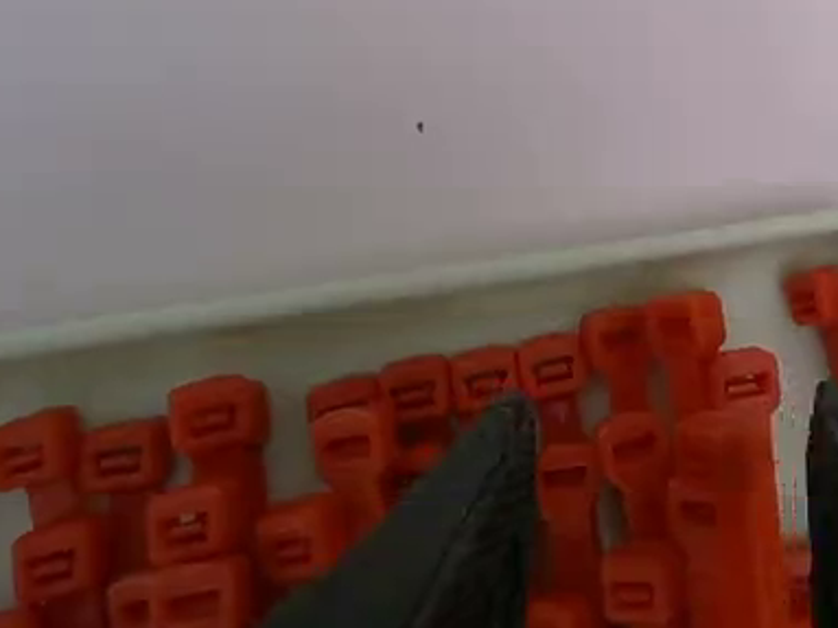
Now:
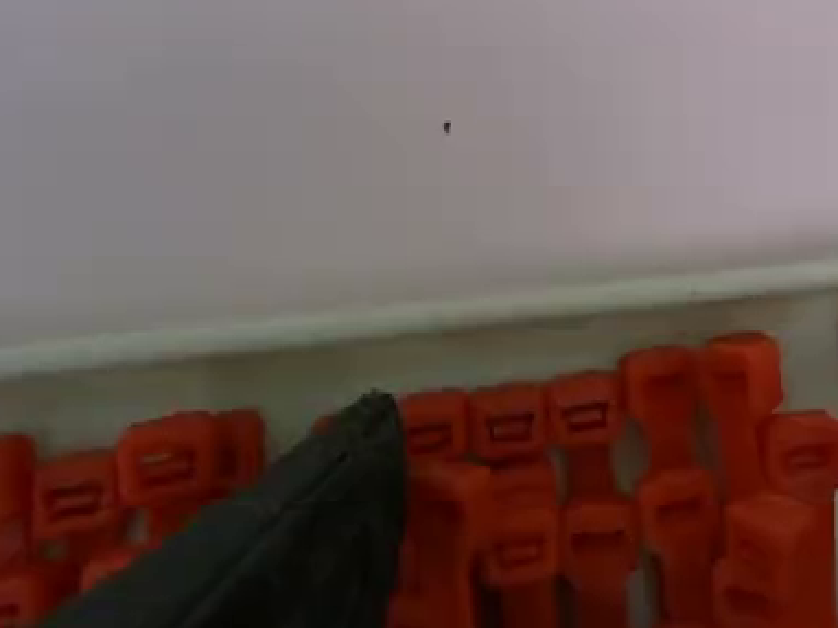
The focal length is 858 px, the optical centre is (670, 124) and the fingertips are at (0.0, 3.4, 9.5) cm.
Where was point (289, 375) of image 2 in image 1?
[300, 341]
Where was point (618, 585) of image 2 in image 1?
[582, 513]
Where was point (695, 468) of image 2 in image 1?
[647, 410]
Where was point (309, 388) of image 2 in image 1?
[316, 353]
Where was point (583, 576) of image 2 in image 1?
[551, 508]
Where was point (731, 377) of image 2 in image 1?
[678, 327]
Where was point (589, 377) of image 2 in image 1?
[555, 337]
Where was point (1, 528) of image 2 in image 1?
[52, 488]
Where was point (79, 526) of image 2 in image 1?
[124, 482]
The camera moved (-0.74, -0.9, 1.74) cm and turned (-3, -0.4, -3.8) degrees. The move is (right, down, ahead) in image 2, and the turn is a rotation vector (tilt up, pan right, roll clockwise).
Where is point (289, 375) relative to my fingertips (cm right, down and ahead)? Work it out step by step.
Match in image 1: (300, 341)
Lens distortion: small
Without the rotation = (300, 341) rotated by (3, 0.4, 3.8) degrees = (299, 269)
Shift in y = 269 - 375 = -106 px
Pixels from centre = 269 - 124 = 145 px
Depth = (focal length · move down - pixels from centre · move ahead) / shift = (858 · (-0.9) - 145 · 1.74) / (-106) = (-772.2 - 252.3) / (-106) = -1024.5 / (-106) = 9.7 cm
Right of the camera = (x - centre x) · depth / focal length = (289 - 670) · 9.7 / 858 = -4.3 cm
Down from the camera = (y - centre y) · depth / focal length = (375 - 124) · 9.7 / 858 = 2.8 cm
Offset = (right, down, depth) - fingertips = (-4.3, 2.8, 9.7) - (0.0, 3.4, 9.5) = (-4.3, -0.6, 0.2) cm
Between the fingers? maybe
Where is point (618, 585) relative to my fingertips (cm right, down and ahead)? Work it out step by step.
Match in image 1: (582, 513)
Lens distortion: small
Without the rotation = (582, 513) rotated by (3, 0.4, 3.8) degrees = (566, 454)
Shift in y = 454 - 585 = -131 px
Pixels from centre = 454 - 124 = 330 px
Depth = (focal length · move down - pixels from centre · move ahead) / shift = (858 · (-0.9) - 330 · 1.74) / (-131) = (-772.2 - 574.2) / (-131) = -1346.4 / (-131) = 10.3 cm
Right of the camera = (x - centre x) · depth / focal length = (618 - 670) · 10.3 / 858 = -0.6 cm
Down from the camera = (y - centre y) · depth / focal length = (585 - 124) · 10.3 / 858 = 5.5 cm
Offset = (right, down, depth) - fingertips = (-0.6, 5.5, 10.3) - (0.0, 3.4, 9.5) = (-0.6, 2.1, 0.8) cm
Between the fingers? no
